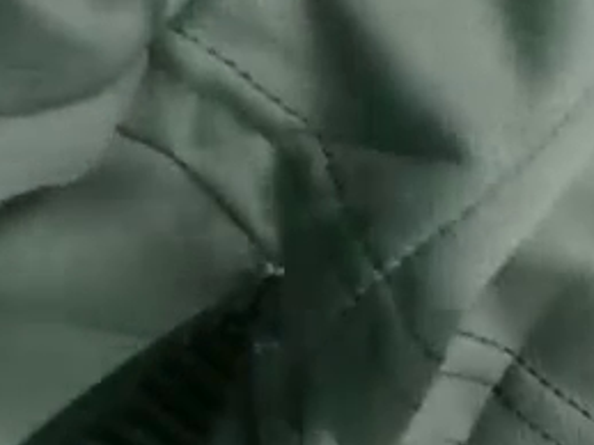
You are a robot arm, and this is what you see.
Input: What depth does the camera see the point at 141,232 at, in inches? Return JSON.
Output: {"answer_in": 5.2}
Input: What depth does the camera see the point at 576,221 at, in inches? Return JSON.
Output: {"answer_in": 5.5}
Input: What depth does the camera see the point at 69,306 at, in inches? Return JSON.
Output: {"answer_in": 5.4}
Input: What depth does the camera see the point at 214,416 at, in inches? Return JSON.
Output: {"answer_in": 4.2}
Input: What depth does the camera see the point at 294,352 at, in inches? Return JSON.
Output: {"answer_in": 5.2}
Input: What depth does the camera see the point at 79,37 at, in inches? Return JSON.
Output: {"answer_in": 3.7}
